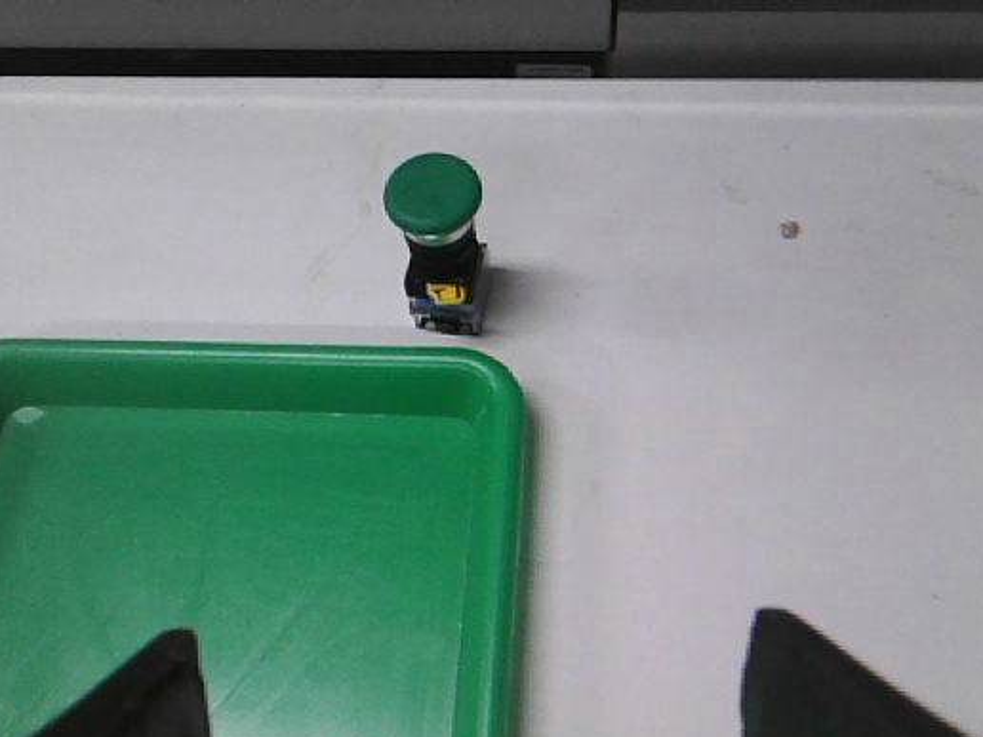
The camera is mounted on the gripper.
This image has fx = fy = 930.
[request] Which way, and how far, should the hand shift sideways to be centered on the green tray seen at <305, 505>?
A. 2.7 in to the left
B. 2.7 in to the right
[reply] A. 2.7 in to the left
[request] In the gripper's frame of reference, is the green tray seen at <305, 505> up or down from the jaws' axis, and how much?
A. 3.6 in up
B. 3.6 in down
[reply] B. 3.6 in down
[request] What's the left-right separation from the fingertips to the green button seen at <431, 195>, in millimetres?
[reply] 15 mm to the left.
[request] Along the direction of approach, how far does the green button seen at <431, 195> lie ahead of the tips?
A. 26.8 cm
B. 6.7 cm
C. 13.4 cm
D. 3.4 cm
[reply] A. 26.8 cm
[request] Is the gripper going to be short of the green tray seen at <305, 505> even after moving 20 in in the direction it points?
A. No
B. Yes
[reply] A. No
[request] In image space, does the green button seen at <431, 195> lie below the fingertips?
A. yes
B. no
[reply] B. no
